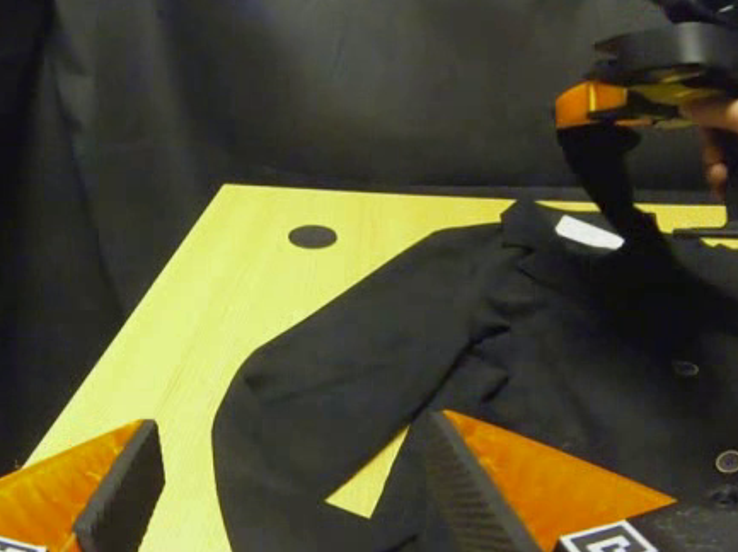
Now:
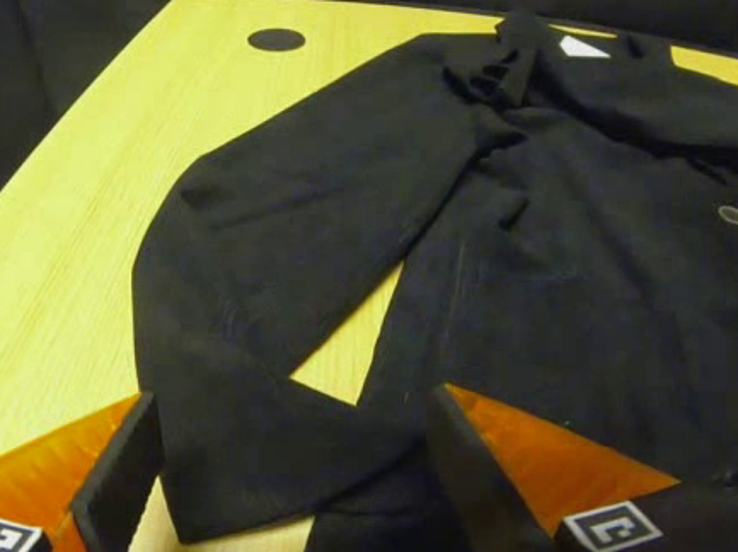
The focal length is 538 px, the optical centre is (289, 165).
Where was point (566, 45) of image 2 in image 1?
[561, 225]
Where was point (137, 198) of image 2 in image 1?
[208, 377]
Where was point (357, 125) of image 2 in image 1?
[378, 318]
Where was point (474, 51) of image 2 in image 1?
[480, 240]
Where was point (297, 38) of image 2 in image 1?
[330, 235]
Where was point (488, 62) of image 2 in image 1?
[491, 248]
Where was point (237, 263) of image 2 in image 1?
[287, 430]
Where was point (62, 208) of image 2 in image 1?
[149, 382]
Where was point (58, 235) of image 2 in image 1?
[148, 404]
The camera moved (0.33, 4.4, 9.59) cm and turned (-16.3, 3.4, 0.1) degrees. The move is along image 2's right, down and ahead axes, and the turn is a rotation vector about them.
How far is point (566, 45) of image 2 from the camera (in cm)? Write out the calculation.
In image 1: (561, 225)
Lens distortion: too large to triangulate
Depth by eye ≈ 44.0 cm
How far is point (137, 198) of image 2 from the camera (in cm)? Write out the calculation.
In image 1: (208, 377)
Lens distortion: too large to triangulate
Depth by eye ≈ 27.7 cm
